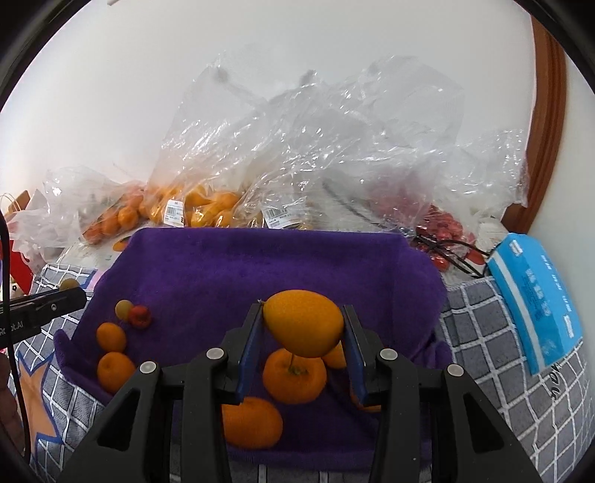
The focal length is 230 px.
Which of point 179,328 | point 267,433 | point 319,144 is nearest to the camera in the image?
point 267,433

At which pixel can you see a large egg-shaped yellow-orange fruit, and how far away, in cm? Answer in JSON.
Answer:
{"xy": [303, 322], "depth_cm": 9.7}

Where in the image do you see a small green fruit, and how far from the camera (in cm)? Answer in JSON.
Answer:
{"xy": [124, 308], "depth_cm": 17.4}

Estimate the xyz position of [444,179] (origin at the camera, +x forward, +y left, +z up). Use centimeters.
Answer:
(28.1, -21.3, 11.0)

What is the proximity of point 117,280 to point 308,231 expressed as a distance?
0.739ft

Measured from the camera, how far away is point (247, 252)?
0.24 metres

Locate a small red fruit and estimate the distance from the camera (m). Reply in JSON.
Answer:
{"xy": [140, 317], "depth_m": 0.172}

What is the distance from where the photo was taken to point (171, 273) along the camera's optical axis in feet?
0.76

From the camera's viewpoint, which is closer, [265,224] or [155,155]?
[265,224]

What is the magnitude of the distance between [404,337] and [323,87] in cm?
30.2

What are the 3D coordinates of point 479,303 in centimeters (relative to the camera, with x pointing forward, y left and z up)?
(18.8, -19.2, -5.4)

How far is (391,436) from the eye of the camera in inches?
1.61

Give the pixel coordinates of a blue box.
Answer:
(536, 301)

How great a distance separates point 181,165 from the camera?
274mm

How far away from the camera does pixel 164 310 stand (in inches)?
7.78

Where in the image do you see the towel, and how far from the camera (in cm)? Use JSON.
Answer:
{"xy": [260, 268], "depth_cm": 24.1}

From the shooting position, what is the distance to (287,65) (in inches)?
9.50

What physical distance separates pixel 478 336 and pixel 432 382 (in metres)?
0.17

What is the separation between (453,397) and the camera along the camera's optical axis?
0.164 ft

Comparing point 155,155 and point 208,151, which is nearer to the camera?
point 208,151

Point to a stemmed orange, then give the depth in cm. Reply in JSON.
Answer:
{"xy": [295, 375], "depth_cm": 12.7}

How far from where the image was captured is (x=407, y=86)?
24.6 cm

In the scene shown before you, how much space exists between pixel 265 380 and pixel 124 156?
0.47 m
